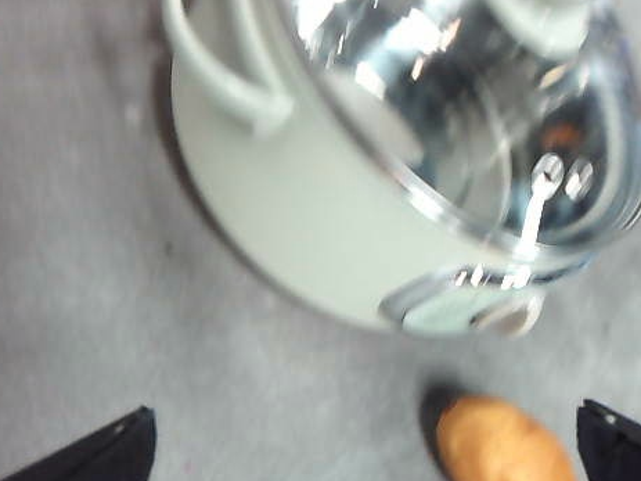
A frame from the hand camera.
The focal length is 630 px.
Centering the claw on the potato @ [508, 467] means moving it 8.1 cm to the right and 14.5 cm down.
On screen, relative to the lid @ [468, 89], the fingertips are lower.
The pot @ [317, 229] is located 15.8 cm from the end effector's fingertips.
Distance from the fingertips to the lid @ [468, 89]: 35.0 cm.
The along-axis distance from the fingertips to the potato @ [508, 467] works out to 18.8 cm.
